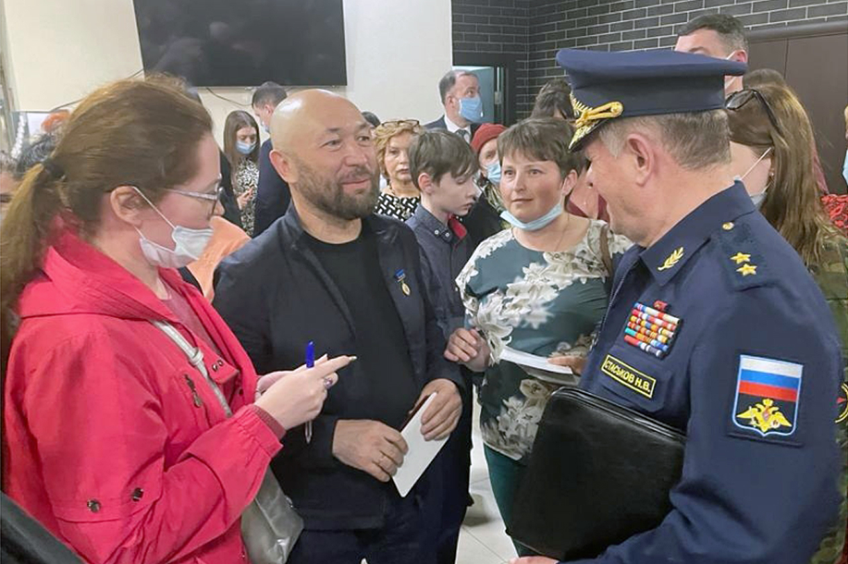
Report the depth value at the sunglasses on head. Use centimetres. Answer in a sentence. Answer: The distance from the camera to the sunglasses on head is 141 cm.
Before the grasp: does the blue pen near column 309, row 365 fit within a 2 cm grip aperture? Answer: Yes.
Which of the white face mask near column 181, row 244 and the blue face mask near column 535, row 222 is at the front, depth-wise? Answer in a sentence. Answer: From the camera's viewpoint, the closer of the white face mask near column 181, row 244 and the blue face mask near column 535, row 222 is the white face mask.
